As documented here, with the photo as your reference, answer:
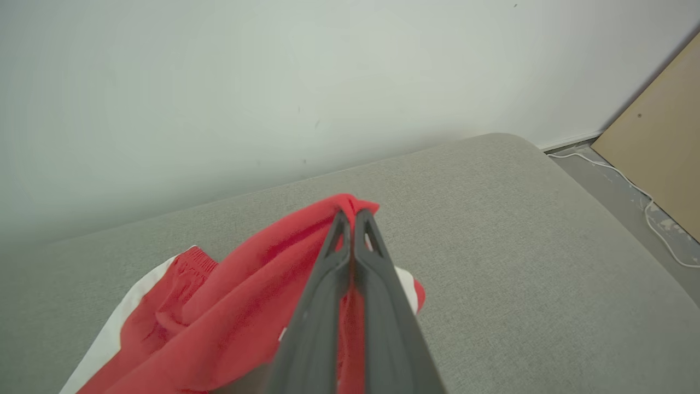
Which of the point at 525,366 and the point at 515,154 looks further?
the point at 515,154

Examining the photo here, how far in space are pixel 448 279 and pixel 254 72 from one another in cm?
38.1

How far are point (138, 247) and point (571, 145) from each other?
60.02 inches

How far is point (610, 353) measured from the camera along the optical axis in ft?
0.979

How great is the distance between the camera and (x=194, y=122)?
0.398 m

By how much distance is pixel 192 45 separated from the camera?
0.323 meters

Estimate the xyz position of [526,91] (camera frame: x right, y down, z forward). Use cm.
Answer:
(46.4, -25.6, 68.0)

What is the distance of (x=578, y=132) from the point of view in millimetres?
1042

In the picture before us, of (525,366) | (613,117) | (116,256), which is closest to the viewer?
(525,366)

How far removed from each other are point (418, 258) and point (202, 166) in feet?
1.266

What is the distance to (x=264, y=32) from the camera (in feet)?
1.132

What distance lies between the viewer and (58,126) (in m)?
0.326

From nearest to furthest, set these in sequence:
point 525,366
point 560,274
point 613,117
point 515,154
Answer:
point 525,366
point 560,274
point 515,154
point 613,117

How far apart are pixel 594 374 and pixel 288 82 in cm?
54.5

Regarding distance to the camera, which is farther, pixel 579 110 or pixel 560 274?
pixel 579 110

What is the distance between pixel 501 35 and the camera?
0.505 m

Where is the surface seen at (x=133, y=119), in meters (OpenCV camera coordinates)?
(-0.297, -0.097, 0.359)

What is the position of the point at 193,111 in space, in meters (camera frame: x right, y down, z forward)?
(-0.226, -0.114, 0.385)

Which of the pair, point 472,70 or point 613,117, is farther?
point 613,117

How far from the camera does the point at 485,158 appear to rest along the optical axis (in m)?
0.490

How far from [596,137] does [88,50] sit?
5.463 ft

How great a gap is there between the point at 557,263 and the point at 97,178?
690mm

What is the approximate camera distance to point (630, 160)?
1.067m
